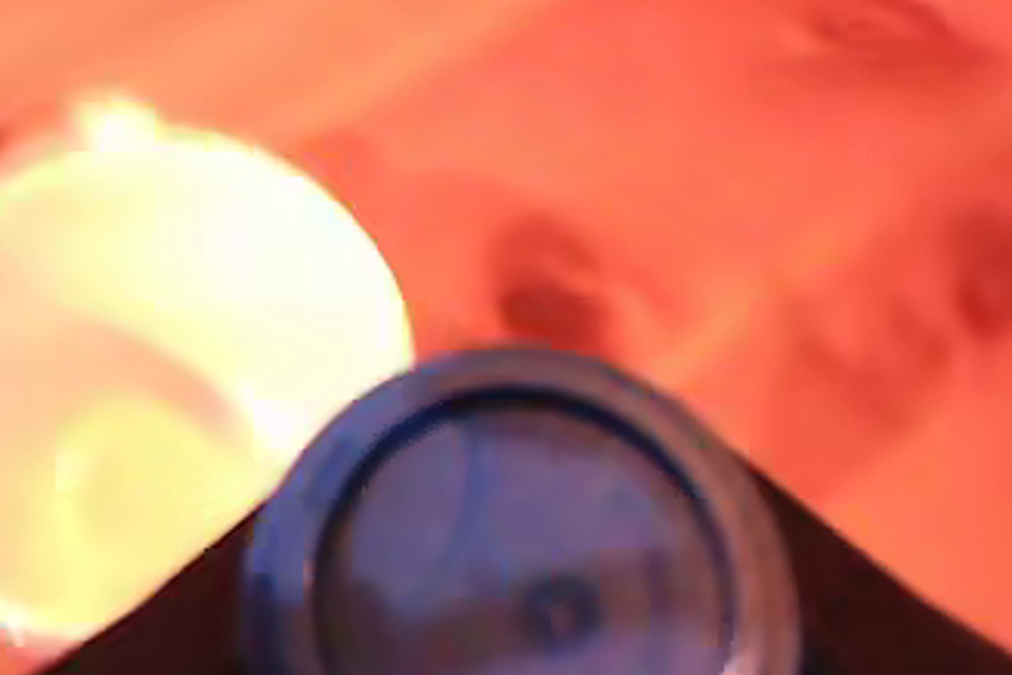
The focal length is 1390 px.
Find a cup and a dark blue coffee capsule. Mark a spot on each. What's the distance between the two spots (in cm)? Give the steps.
Cup: at (112, 339), depth: about 26.5 cm
Dark blue coffee capsule: at (524, 633), depth: about 8.6 cm
Gap across the image: about 7.0 cm
Depth gap = 26.5 - 8.6 = 17.9 cm
Straight-line distance = sqrt(gap across the image^2 + depth gap^2) = sqrt(7.0^2 + 17.9^2) = 19.2 cm
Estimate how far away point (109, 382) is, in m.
0.271
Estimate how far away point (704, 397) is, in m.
0.307
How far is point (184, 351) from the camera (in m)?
0.271
